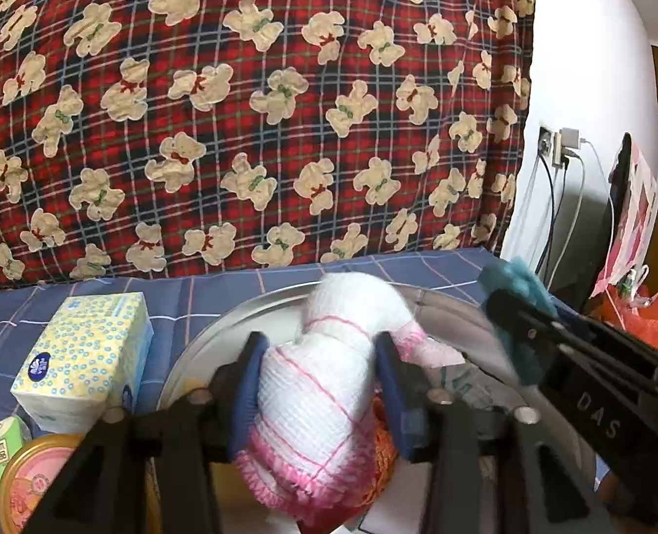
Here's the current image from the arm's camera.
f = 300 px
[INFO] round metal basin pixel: (211, 346)
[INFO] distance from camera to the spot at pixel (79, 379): 0.133 m
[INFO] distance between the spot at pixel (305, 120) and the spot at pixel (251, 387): 0.348 m
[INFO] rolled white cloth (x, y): (323, 385)
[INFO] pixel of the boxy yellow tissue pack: (88, 360)
